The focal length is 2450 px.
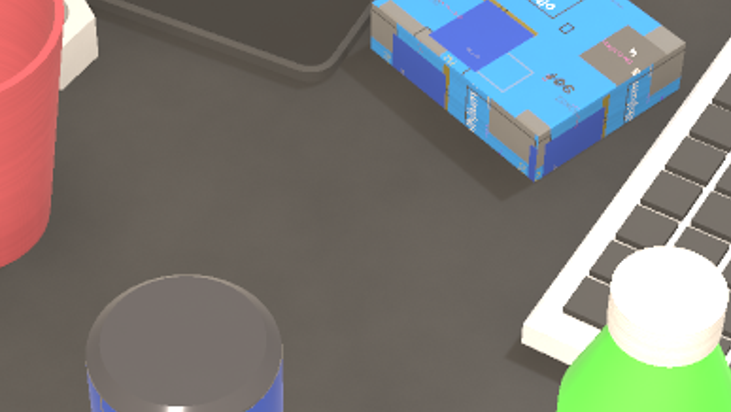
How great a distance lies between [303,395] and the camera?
2.668 feet

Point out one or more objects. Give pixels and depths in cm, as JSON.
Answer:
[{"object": "box", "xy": [526, 48], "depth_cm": 88.9}]

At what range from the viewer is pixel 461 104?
89.1 centimetres

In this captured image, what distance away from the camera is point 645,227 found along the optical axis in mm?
842

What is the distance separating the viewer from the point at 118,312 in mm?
663

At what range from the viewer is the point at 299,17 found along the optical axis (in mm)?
923
